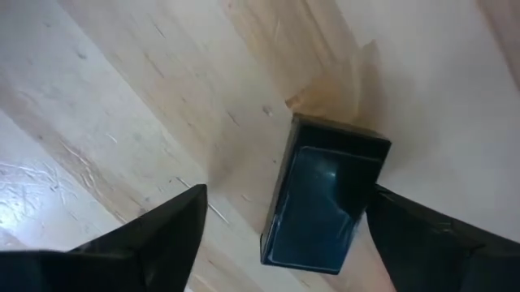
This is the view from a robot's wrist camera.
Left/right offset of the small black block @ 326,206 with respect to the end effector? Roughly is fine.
right: 14 mm

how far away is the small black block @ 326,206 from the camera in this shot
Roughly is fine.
99 mm

